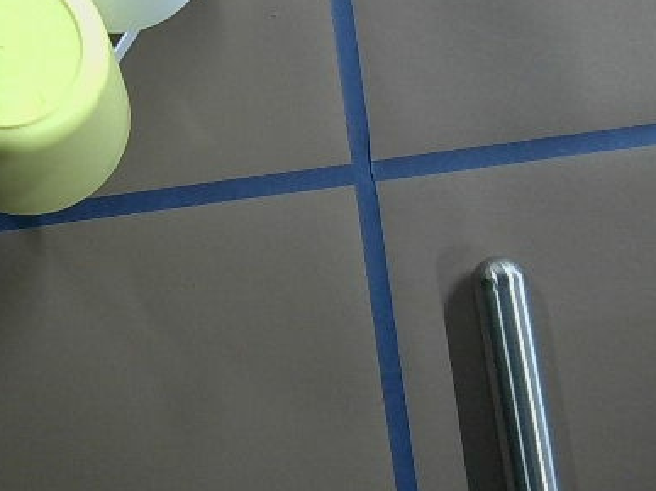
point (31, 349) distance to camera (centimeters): 35.7
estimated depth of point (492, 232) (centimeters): 37.2
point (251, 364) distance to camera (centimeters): 36.5
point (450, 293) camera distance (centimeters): 37.1
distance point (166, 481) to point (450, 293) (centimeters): 15.7
